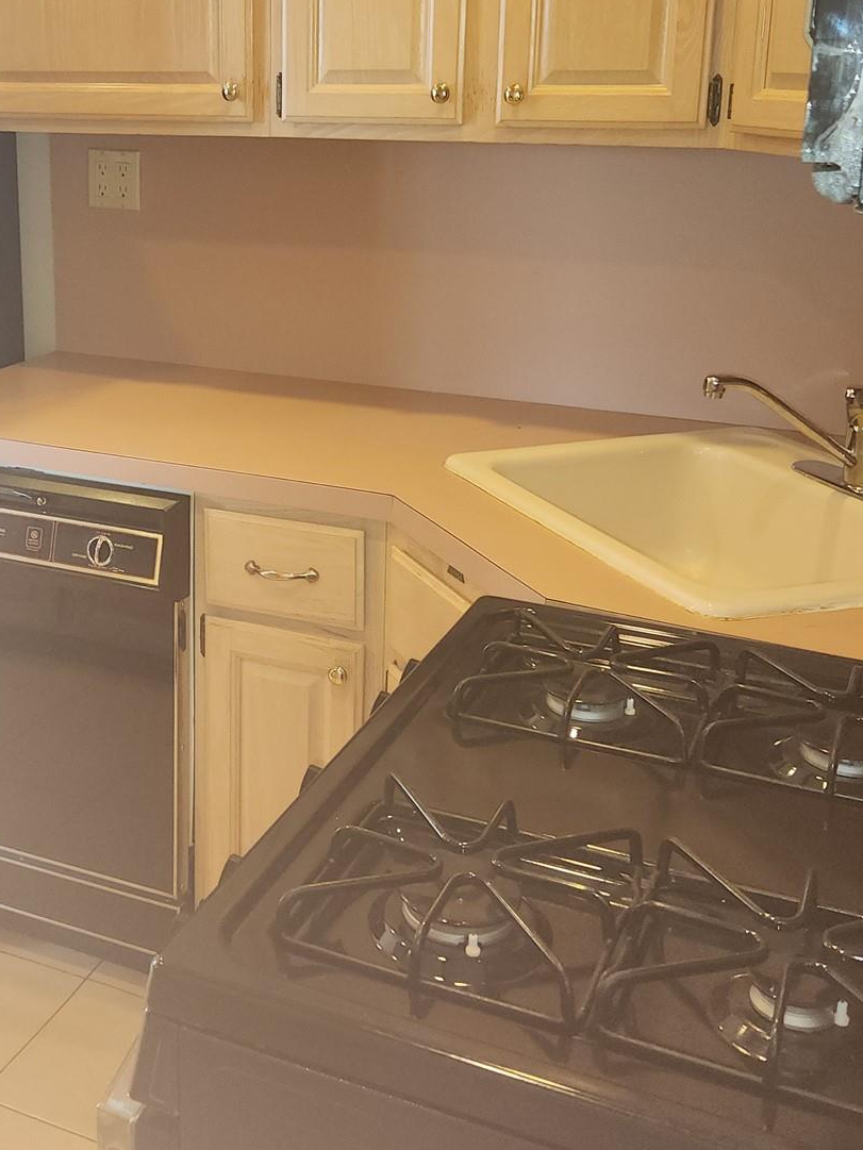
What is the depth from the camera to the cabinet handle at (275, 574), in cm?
208.7
